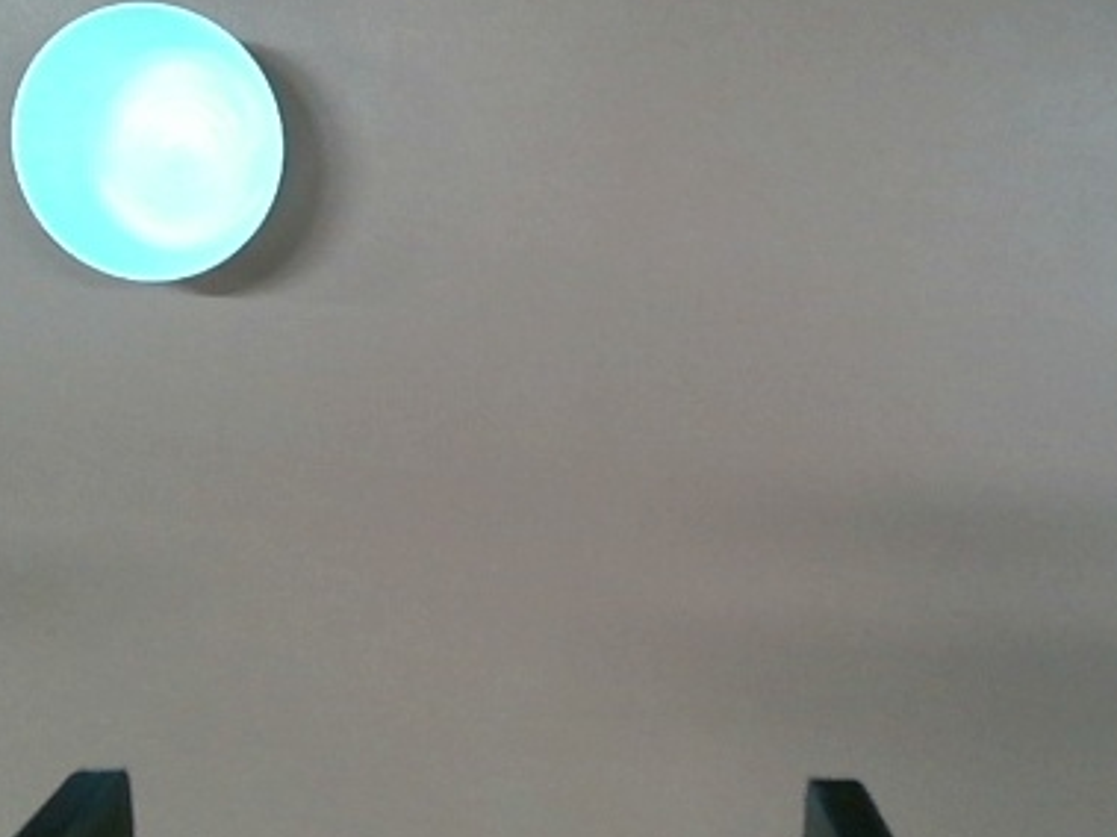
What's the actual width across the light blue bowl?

About 11.6 cm

